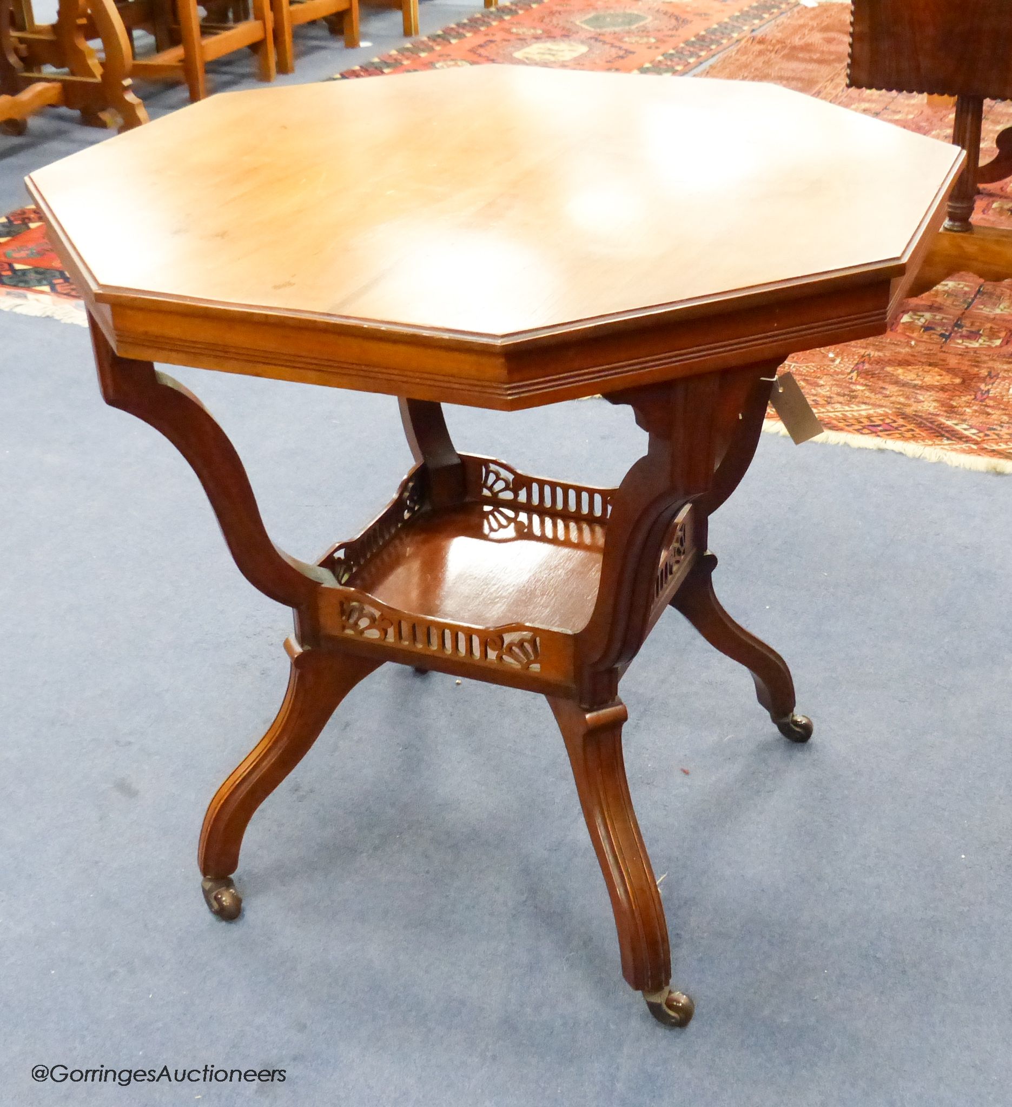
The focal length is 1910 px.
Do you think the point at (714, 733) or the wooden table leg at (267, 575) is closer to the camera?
the wooden table leg at (267, 575)
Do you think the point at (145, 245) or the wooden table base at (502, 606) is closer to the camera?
the point at (145, 245)
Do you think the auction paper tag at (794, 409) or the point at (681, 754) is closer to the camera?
the auction paper tag at (794, 409)
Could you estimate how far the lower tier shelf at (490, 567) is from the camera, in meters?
approximately 2.085 meters
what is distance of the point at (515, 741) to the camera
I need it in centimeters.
approximately 227.7 centimeters
